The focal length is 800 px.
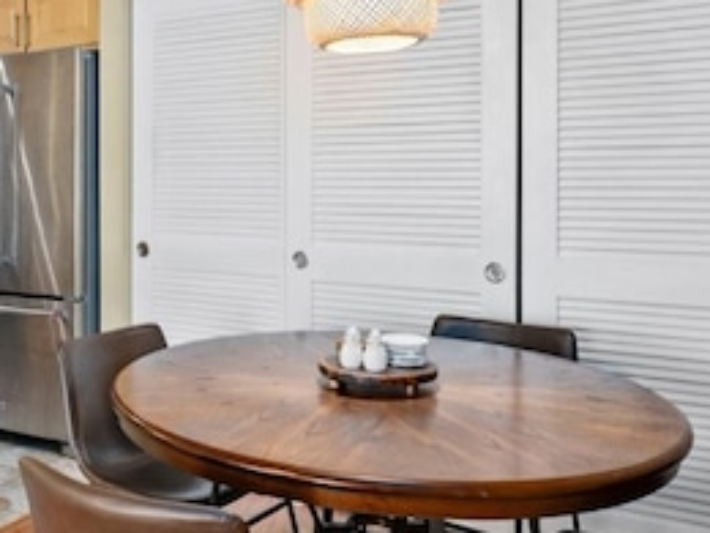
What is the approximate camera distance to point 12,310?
3.39m

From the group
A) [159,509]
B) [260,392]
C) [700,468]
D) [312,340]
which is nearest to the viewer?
[159,509]

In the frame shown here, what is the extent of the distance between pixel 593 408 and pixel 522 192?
1159mm

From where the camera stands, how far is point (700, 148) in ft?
8.45

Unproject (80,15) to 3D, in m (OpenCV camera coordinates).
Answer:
(-1.23, -1.13, 3.36)

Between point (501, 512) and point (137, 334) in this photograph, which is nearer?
point (501, 512)

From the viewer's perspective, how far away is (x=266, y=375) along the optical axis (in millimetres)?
1845

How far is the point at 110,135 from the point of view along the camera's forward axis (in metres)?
3.28

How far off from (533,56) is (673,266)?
750 millimetres

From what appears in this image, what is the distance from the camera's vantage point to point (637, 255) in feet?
8.73

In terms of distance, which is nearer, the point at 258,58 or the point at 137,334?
the point at 137,334

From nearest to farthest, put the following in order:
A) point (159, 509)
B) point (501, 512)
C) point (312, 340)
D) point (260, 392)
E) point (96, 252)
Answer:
point (159, 509), point (501, 512), point (260, 392), point (312, 340), point (96, 252)

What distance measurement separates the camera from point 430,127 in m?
2.80

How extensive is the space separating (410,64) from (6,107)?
183cm

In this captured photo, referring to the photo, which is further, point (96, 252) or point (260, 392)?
point (96, 252)

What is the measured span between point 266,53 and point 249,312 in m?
1.01

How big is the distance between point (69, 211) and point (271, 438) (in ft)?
7.25

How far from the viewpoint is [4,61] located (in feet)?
10.9

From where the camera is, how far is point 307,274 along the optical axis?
9.96 ft

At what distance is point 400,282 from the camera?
291cm

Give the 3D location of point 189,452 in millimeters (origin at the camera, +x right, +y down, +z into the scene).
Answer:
(-289, 317, 1381)

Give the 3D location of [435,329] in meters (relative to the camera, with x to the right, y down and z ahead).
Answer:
(0.22, 0.18, 2.62)

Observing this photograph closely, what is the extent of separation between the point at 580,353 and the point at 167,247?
155 centimetres
